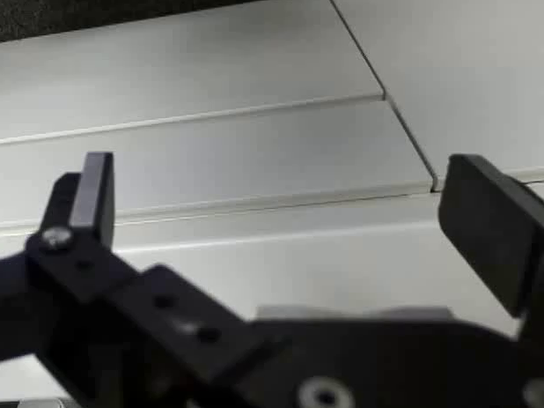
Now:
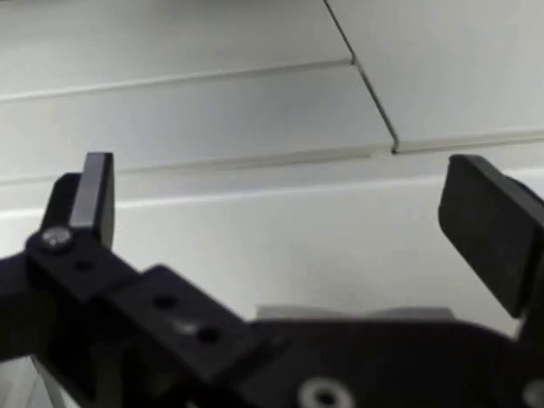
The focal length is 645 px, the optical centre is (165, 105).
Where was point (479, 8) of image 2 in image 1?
[508, 39]
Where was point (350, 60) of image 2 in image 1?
[381, 95]
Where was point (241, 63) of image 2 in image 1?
[269, 99]
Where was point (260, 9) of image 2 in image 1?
[286, 43]
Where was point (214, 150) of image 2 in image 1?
[245, 189]
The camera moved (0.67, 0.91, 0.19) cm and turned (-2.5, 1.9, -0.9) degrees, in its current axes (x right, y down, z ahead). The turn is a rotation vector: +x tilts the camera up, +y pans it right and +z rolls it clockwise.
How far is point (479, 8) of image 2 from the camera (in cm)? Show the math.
Same point in image 1: (508, 39)
Lens distortion: small
With the camera's turn undone = (508, 39) rotated by (2.5, -1.9, 0.9) degrees = (484, 17)
Disparity in y = 17 − 8 = 9 px, too small to triangulate
Depth by eye ≈ 68.0 cm
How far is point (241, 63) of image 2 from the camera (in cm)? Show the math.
Same point in image 1: (269, 99)
Lens distortion: small
With the camera's turn undone = (269, 99) rotated by (2.5, -1.9, 0.9) degrees = (248, 72)
Disparity in y = 72 − 63 = 9 px, too small to triangulate
Depth by eye ≈ 65.7 cm
